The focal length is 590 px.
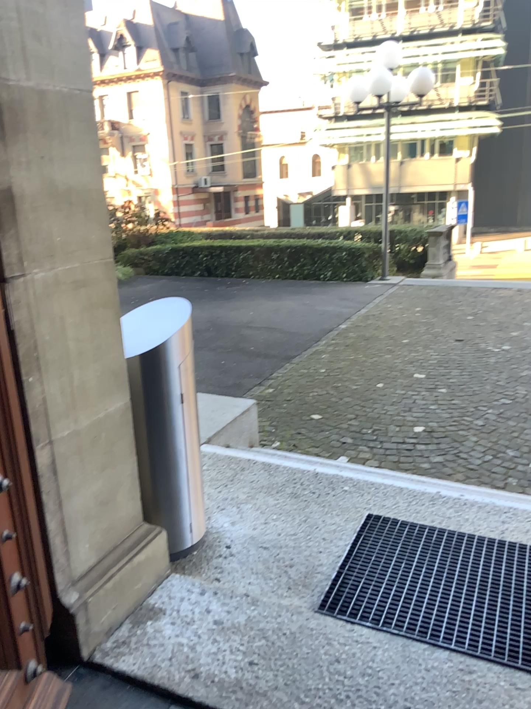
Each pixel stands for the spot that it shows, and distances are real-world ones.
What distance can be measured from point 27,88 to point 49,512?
1.24m

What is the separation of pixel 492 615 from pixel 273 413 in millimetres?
3056

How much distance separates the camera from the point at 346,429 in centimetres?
474

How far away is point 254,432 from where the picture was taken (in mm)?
4582

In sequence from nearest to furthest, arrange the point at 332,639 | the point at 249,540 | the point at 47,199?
the point at 47,199, the point at 332,639, the point at 249,540

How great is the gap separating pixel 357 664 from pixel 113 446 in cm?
109

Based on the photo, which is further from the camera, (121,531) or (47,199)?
(121,531)

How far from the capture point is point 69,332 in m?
1.85

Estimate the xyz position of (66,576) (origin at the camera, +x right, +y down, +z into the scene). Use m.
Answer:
(-0.64, 0.74, 1.89)

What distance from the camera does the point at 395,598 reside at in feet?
7.07

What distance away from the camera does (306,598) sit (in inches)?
86.4

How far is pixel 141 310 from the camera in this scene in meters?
2.54

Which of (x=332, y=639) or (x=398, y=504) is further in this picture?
(x=398, y=504)

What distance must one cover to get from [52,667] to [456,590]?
143 cm

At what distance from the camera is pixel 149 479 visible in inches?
92.3

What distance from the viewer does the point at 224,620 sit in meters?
2.09

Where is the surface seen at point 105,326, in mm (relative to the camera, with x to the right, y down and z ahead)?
(-547, -68, 2014)

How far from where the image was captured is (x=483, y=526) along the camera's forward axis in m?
2.61

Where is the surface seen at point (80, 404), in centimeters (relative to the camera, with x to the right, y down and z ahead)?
(-60, 19, 191)

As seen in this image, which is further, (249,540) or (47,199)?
(249,540)

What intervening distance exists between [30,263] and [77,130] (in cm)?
47

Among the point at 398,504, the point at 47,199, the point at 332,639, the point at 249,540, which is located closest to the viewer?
the point at 47,199

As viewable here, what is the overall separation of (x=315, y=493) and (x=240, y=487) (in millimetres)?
386
